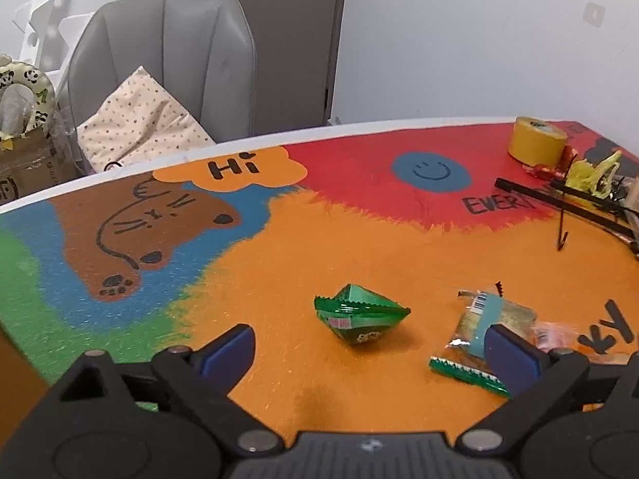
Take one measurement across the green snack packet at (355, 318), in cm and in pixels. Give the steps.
Real size ≈ 3.3 cm
Endpoints: (345, 340), (369, 290)
Size in the image = √((369 − 345)² + (340 − 290)²) = 55 px
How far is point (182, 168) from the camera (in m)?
0.38
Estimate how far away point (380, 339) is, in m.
0.25
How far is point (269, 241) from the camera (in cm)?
30.7
